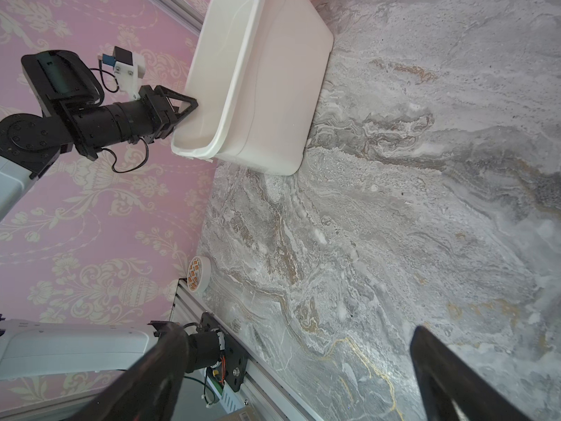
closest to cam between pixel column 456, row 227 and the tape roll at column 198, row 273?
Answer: pixel column 456, row 227
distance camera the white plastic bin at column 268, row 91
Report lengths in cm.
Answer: ~37.0 centimeters
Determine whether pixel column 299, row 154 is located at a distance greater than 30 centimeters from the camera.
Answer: yes
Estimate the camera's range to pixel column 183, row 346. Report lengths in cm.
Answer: ~9.9 centimeters
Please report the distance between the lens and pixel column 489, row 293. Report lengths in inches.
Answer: ~8.7 inches
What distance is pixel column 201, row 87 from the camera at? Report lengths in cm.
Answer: ~50.5 centimeters
